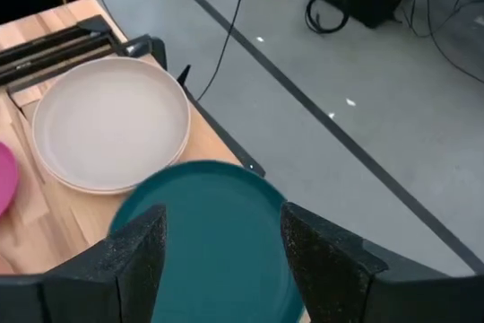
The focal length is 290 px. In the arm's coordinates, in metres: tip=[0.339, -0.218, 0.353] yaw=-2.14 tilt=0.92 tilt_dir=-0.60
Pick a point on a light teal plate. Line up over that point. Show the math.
Light teal plate: at (226, 283)
Spot straight below the gripper: (204, 291)
Gap right in the picture: about 0.021 m
Gap up in the picture: about 0.008 m
Picture right, in the arm's axes = (cos(yaw), sin(yaw)) = (cos(-2.14), sin(-2.14)) = (-0.539, -0.842)
Picture up, in the arm's axes = (-sin(yaw), cos(yaw)) = (0.842, -0.539)
Move = gap right * picture right + gap up * picture up = 0.021 * (-0.539, -0.842) + 0.008 * (0.842, -0.539) = (-0.005, -0.022) m
Target = tip + move = (0.339, -0.218) + (-0.005, -0.022) = (0.334, -0.240) m
Distance to move = sqrt((-0.005)^2 + (-0.022)^2) = 0.023 m
Lined up already (within 0.02 m)? 0.023 >= 0.02, so no
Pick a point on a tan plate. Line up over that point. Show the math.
Tan plate: at (110, 119)
Spot straight below the gripper: (204, 291)
Gap right in the picture: about -0.125 m
Gap up in the picture: about 0.212 m
Picture right, in the arm's axes = (cos(yaw), sin(yaw)) = (cos(-2.14), sin(-2.14)) = (-0.539, -0.842)
Picture up, in the arm's axes = (-sin(yaw), cos(yaw)) = (0.842, -0.539)
Move = gap right * picture right + gap up * picture up = -0.125 * (-0.539, -0.842) + 0.212 * (0.842, -0.539) = (0.246, -0.009) m
Target = tip + move = (0.339, -0.218) + (0.246, -0.009) = (0.585, -0.227) m
Distance to move = sqrt(0.246^2 + (-0.009)^2) = 0.246 m
Lined up already (within 0.02 m)? 0.246 >= 0.02, so no
